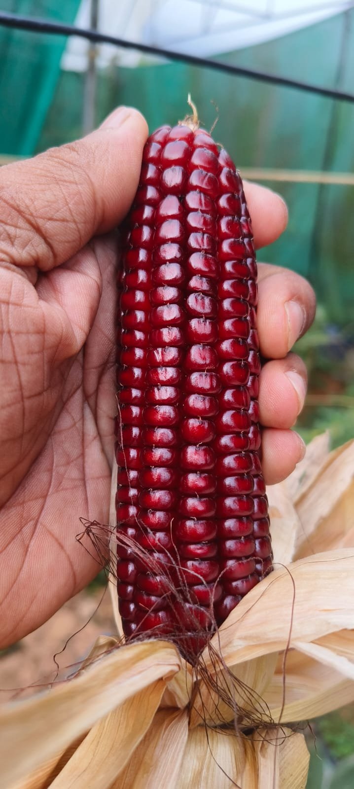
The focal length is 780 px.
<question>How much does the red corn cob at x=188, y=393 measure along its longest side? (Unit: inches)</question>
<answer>4.9 in.</answer>
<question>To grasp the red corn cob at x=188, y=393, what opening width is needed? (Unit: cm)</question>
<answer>3.2 cm.</answer>
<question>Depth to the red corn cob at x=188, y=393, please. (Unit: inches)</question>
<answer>7.2 in.</answer>
